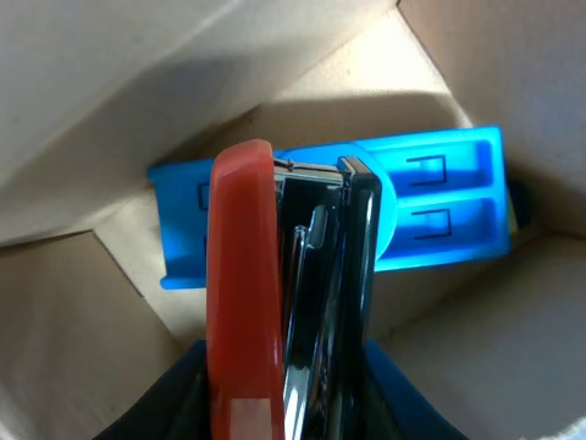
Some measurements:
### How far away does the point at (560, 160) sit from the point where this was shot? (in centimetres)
approx. 14.4 cm

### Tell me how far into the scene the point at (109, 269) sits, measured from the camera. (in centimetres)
approx. 19.1 cm

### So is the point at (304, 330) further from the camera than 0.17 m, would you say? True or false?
false

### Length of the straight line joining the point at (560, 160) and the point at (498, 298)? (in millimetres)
approx. 61 mm

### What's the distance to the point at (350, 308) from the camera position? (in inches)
approx. 3.3 in

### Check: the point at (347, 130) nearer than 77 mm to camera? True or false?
false

